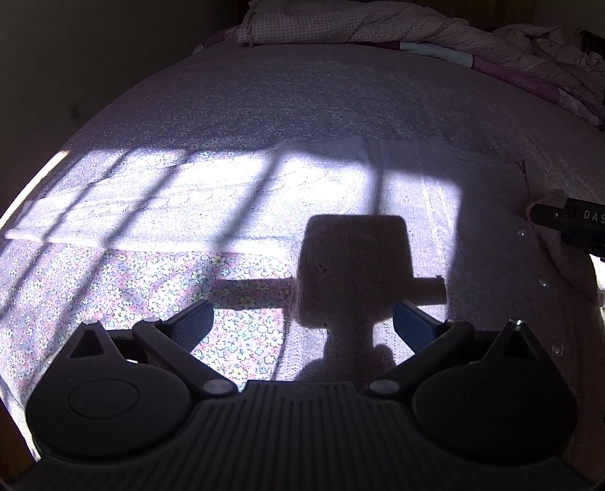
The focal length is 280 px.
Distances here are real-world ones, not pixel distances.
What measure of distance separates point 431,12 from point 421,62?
0.325m

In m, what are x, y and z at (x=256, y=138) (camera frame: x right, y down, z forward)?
(-0.062, -0.134, 0.359)

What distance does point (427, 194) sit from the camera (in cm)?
28.5

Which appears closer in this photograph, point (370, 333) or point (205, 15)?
point (370, 333)

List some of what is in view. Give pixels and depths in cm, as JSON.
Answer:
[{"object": "floral bedsheet", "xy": [114, 287], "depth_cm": 21.1}]

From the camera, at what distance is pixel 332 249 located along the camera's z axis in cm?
24.2

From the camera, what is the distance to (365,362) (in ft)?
0.592

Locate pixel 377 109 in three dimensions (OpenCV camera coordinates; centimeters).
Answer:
(12.4, -21.4, 42.4)

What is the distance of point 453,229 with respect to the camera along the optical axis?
254 mm

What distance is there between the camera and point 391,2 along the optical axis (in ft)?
2.443

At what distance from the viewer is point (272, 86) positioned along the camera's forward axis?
1.594 ft

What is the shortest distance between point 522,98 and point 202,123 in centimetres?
91.1

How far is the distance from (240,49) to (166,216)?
0.731m

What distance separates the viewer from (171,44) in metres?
1.608

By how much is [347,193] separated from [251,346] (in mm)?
176

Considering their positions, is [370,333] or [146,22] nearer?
[370,333]

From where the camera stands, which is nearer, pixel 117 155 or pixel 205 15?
pixel 117 155

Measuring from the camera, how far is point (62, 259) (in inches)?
8.99
